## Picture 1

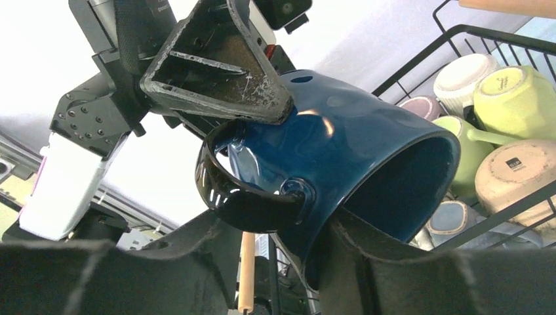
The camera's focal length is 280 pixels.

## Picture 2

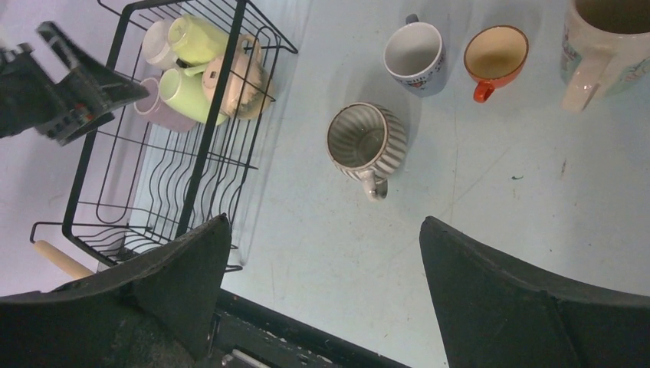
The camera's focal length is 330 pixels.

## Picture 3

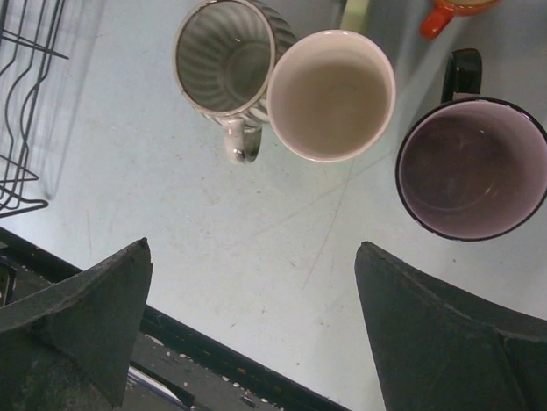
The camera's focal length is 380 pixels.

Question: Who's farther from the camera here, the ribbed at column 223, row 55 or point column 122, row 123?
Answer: Point column 122, row 123

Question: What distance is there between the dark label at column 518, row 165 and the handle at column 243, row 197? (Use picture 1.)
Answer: ~31.8 centimetres

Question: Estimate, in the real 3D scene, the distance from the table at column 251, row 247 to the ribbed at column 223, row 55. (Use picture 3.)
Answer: ~18.3 centimetres

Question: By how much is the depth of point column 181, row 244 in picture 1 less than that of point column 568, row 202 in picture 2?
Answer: 28.2 centimetres

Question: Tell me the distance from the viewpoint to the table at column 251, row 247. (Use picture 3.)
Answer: ~37.7 centimetres

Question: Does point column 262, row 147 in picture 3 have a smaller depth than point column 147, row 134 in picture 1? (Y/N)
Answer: Y

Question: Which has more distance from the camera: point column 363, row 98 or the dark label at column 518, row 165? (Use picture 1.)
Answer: The dark label at column 518, row 165

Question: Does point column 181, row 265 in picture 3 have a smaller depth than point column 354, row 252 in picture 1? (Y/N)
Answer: N

